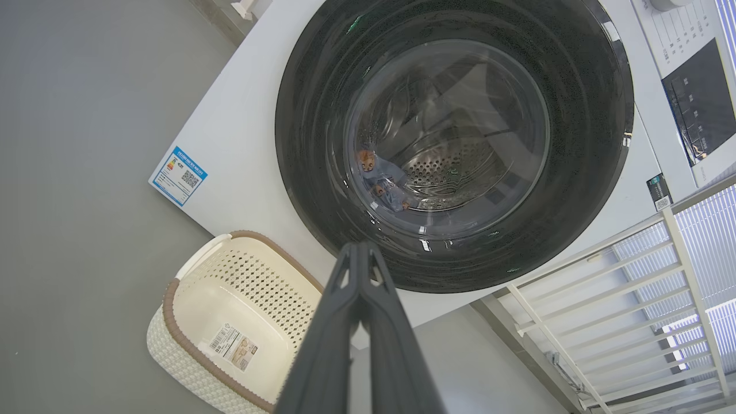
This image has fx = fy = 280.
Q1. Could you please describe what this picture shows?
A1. A tilted view shows a white front-loading washing machine with a dark-rimmed door, a cream basket with a brown rim on a grey floor, and a white barred railing, with dark gripper fingers at the bottom edge.

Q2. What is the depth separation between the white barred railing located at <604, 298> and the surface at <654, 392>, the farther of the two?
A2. Taking the white barred railing located at <604, 298> as the reference, the surface at <654, 392> is farther away by 7.4 in.

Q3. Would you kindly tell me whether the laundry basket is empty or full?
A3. The basket looks empty apart from a printed label inside it.

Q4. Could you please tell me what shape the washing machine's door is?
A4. The washing machine's door is round.

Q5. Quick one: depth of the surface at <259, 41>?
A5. The camera's distance to the surface at <259, 41> comes out to 14.0 in.

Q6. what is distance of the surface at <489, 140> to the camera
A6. The camera's distance to the surface at <489, 140> comes out to 16.3 in.

